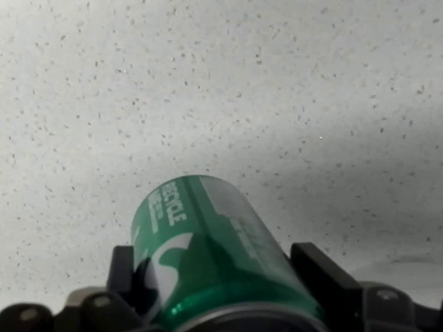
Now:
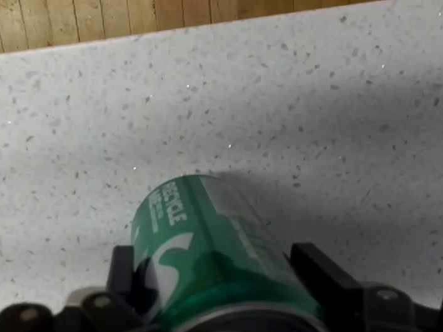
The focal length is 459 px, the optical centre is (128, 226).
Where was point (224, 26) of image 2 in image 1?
out of view
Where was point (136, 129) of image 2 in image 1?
[137, 25]
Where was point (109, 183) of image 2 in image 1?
[120, 69]
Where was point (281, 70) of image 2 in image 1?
out of view
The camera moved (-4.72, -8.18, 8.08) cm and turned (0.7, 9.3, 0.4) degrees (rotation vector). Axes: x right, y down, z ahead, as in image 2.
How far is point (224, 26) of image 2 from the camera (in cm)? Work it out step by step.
In image 1: out of view, so can't triangulate
Depth by eye ≈ 20.1 cm
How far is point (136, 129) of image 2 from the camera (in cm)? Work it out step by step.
In image 1: (137, 25)
Lens distortion: small
Without the rotation = (137, 25) rotated by (-0.7, -9.3, -0.4) degrees = (61, 30)
Shift in y = 30 - 129 = -99 px
Pixels from centre = 30 - 226 = -196 px
Depth = (focal length × move down - pixels from centre × move ahead) / shift = (459 × (-8.18) - (-196) × 8.08) / (-99) = (-3754.62 - (-1583.68)) / (-99) = -2170.94 / (-99) = 21.9 cm
